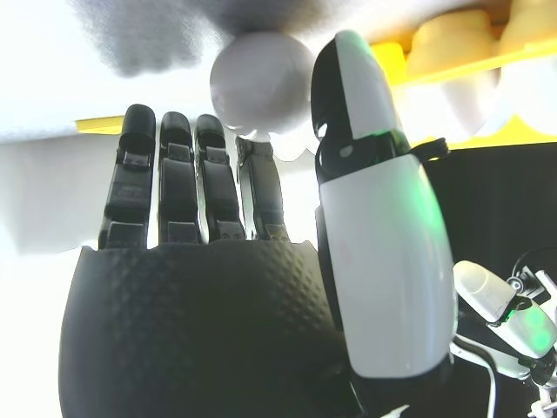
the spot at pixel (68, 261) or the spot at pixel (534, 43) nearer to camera The spot at pixel (534, 43).
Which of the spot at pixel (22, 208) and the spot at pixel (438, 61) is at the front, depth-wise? The spot at pixel (438, 61).
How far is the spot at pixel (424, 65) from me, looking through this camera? 12.6 centimeters.
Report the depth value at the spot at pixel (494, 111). 13.3 centimeters.
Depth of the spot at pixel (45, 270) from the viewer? 29.8 centimeters.
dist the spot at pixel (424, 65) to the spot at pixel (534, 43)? 4.3 centimeters.
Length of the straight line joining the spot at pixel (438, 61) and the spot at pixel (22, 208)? 39.0 centimeters.
